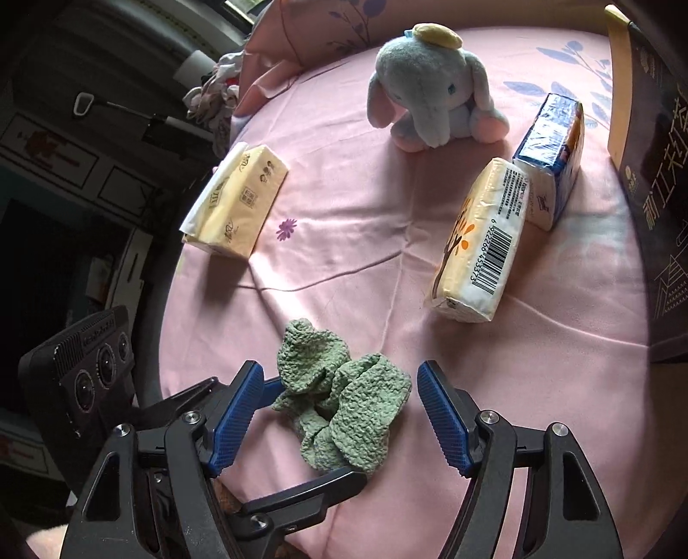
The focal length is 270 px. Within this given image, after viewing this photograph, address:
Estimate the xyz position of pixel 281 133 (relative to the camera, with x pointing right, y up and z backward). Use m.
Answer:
(-0.086, 0.230, -0.323)

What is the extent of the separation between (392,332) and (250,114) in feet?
1.75

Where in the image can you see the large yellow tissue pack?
(236, 202)

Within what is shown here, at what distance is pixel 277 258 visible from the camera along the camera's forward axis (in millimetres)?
240

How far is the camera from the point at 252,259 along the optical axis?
260 millimetres

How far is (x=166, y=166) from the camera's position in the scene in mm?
1625

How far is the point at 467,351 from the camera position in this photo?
5.05 inches

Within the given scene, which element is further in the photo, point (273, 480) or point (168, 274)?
point (168, 274)

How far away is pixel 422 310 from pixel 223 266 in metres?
0.23

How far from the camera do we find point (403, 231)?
17.5 cm

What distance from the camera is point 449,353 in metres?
0.13

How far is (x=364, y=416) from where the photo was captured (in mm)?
119

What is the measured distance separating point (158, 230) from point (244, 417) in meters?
2.29

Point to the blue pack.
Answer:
(554, 146)

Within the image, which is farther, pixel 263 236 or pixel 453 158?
pixel 263 236

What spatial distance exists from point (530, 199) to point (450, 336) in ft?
0.29

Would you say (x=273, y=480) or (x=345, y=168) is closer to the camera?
(x=273, y=480)

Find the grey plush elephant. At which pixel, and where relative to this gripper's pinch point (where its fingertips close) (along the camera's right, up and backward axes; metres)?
(434, 87), offset (0.052, 0.156, 0.018)

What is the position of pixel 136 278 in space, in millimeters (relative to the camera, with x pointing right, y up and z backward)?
(-1577, 124, -1597)

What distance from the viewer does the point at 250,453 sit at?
7.17 inches
